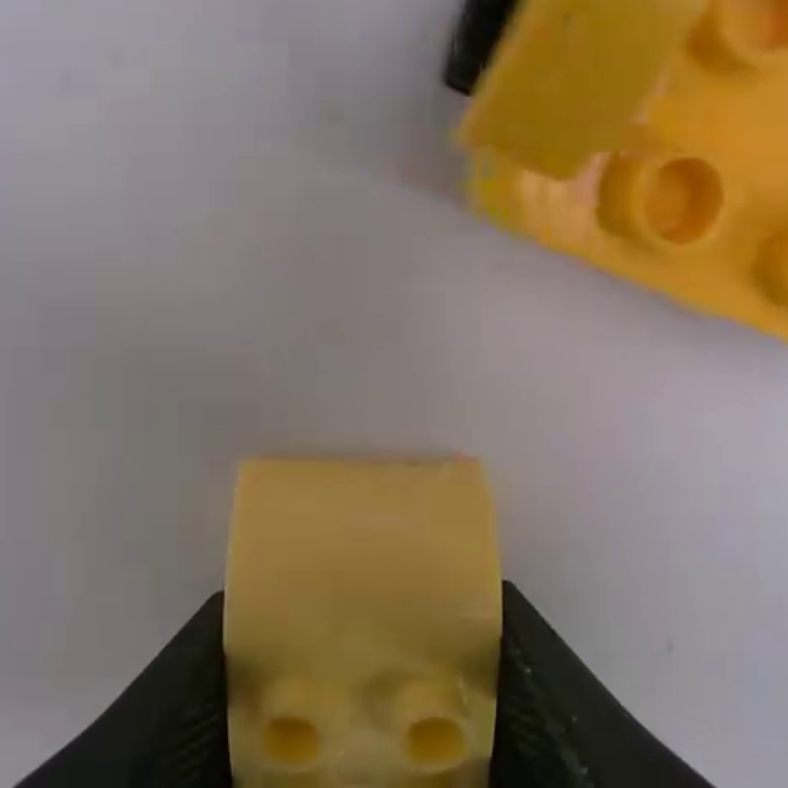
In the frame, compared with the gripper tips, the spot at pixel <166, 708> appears lower.
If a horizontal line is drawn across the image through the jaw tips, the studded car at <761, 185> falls above it.
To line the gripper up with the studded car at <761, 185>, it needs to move 0.037m to the right.
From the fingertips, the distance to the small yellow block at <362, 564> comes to 0.023m.
